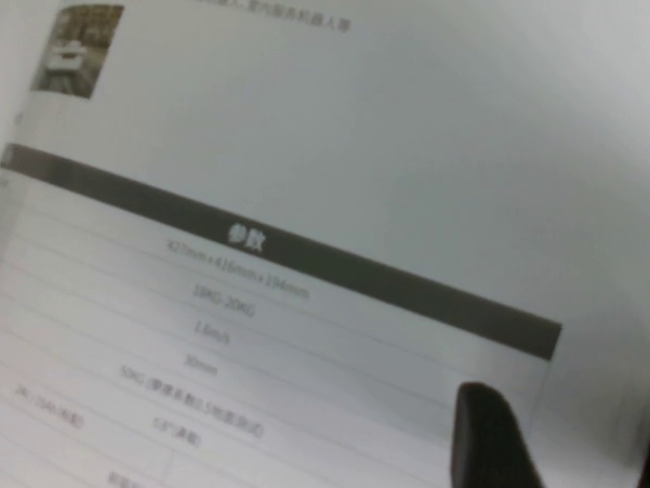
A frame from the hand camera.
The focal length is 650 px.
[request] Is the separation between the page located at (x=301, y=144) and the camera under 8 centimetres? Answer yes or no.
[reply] No
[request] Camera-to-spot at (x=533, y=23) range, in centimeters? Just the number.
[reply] 15
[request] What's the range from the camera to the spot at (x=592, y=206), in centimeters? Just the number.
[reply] 14
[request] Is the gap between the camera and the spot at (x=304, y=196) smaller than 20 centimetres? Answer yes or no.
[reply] Yes
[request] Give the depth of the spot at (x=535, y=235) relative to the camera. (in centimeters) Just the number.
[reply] 14
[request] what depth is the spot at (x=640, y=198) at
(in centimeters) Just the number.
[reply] 14
